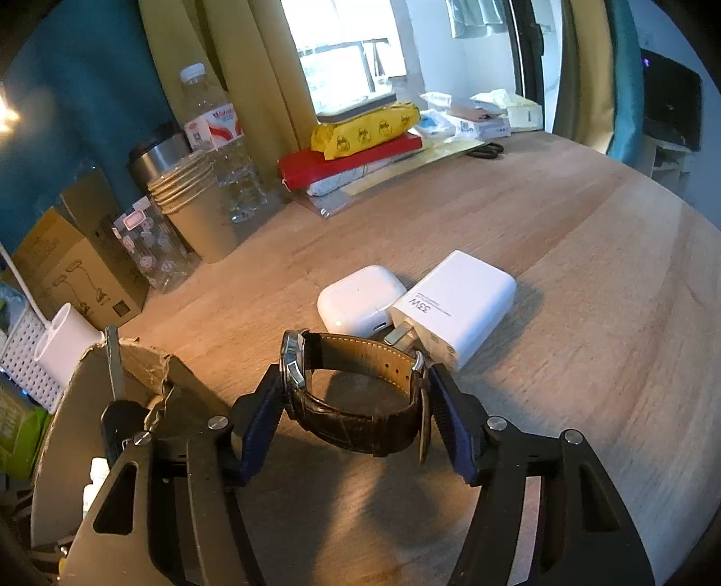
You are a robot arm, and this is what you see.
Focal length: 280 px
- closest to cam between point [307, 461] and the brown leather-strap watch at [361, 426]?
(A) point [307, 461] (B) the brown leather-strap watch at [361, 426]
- B
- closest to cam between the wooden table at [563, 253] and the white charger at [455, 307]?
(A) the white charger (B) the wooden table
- A
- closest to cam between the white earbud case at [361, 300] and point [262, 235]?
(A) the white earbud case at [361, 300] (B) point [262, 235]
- A
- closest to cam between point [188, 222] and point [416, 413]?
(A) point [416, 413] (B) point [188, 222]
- A
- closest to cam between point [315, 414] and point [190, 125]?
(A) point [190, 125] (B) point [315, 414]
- B
